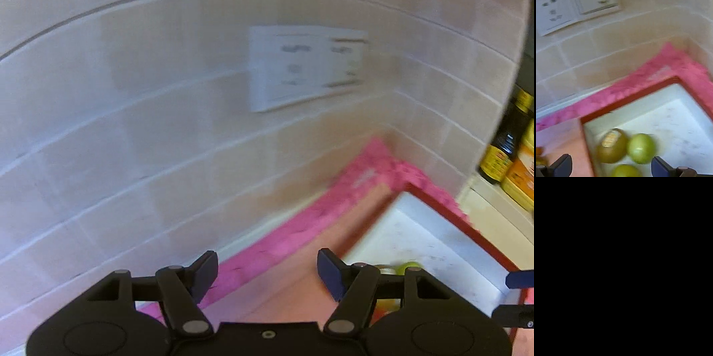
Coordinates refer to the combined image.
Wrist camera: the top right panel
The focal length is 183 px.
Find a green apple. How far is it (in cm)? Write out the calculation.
Pixel: (640, 148)
Endpoints: (639, 133), (643, 164)
Size in the image = √((643 − 639)² + (164 − 133)²) = 31 px
Actual size ≈ 5.4 cm
Depth = focal length × actual size ÷ size in the image = 183 × 5.4 ÷ 31 = 31.9 cm
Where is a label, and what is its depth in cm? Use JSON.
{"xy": [610, 138], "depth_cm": 31.4}
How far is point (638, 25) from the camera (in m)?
0.367
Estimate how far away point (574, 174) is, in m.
0.340
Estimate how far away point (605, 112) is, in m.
0.361
